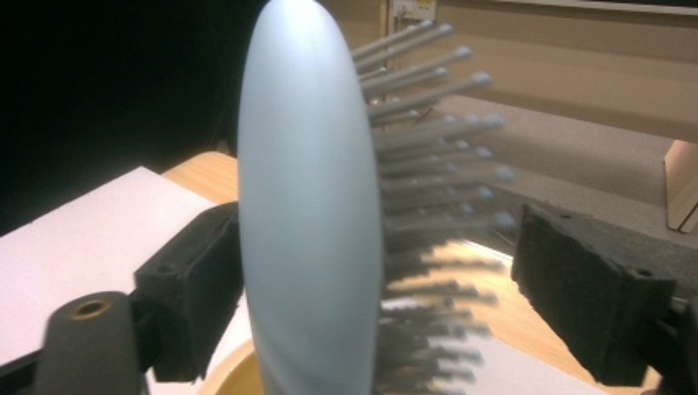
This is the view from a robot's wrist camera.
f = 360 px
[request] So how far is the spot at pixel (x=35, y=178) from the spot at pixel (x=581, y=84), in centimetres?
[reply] about 178.0 centimetres
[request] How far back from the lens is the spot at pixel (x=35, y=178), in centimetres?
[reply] about 106.3 centimetres
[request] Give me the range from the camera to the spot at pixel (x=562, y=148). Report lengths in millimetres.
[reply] about 1766 millimetres
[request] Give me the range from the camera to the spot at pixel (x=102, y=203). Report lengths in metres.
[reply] about 0.388 metres
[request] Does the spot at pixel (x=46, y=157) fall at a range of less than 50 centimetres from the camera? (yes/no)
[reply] no
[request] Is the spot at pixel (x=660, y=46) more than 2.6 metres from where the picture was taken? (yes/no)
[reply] no
